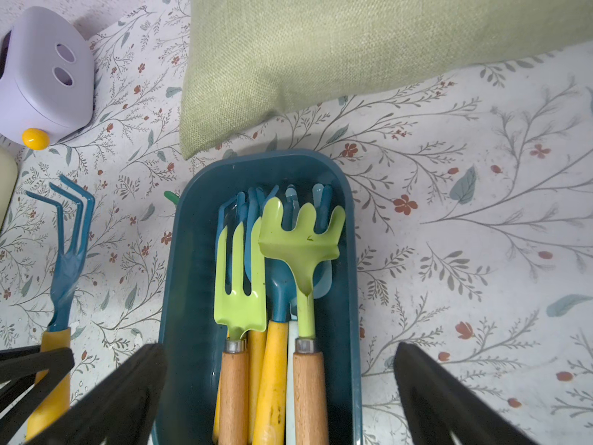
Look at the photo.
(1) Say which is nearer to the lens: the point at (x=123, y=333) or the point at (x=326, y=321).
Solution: the point at (x=326, y=321)
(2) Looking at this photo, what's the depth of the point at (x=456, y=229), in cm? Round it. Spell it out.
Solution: twenty-two centimetres
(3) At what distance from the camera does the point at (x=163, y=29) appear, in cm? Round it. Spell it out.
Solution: forty-one centimetres
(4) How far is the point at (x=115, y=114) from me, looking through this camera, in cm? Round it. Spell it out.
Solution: forty centimetres
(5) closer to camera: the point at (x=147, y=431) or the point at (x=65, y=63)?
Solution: the point at (x=147, y=431)
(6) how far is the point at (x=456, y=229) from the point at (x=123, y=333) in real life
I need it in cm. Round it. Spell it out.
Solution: thirty-eight centimetres
